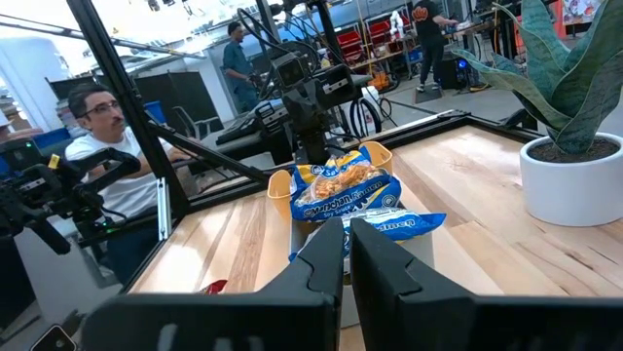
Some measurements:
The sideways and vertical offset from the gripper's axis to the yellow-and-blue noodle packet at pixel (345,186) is 1.8 cm right and 5.3 cm down.
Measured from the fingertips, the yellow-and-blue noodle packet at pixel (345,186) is 18.0 cm away.
